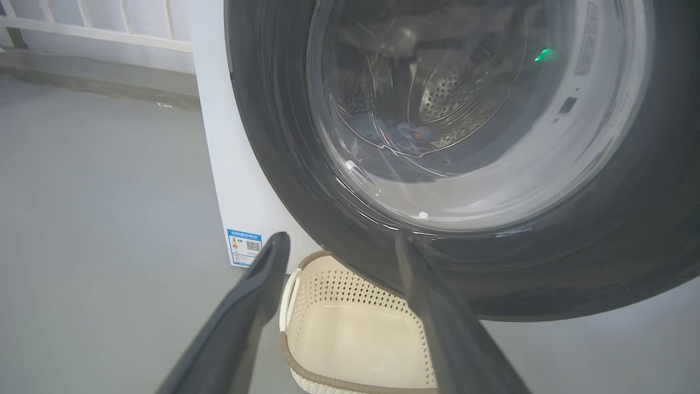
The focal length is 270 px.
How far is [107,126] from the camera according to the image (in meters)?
0.925

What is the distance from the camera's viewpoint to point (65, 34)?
105.6 cm

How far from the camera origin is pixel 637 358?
22.17 inches

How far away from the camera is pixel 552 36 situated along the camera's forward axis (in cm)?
30.4

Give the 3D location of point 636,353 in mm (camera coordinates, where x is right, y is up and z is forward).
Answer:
(661, -371, 575)

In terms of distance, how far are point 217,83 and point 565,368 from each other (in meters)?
0.819

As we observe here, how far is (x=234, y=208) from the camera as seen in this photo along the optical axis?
18.46 inches

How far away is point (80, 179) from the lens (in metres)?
0.714

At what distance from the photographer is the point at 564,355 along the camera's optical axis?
0.550m

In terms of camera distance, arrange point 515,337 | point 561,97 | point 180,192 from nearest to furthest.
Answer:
point 561,97
point 515,337
point 180,192

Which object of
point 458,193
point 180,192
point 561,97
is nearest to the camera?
point 561,97

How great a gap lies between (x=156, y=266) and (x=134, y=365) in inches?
7.92

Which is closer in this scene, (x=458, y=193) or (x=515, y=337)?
(x=458, y=193)

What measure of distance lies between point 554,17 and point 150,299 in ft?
2.533

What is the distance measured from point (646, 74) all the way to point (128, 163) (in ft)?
3.763

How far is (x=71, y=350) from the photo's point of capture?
406 millimetres

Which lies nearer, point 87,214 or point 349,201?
point 349,201

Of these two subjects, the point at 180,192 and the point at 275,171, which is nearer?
the point at 275,171

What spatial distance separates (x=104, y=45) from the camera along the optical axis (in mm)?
1091

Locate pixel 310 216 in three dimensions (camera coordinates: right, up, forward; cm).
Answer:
(-5.8, -3.5, 38.7)

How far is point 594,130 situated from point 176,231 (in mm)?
828

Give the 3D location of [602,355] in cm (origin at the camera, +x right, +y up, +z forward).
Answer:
(55.5, -36.1, 56.0)

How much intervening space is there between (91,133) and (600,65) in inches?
52.56
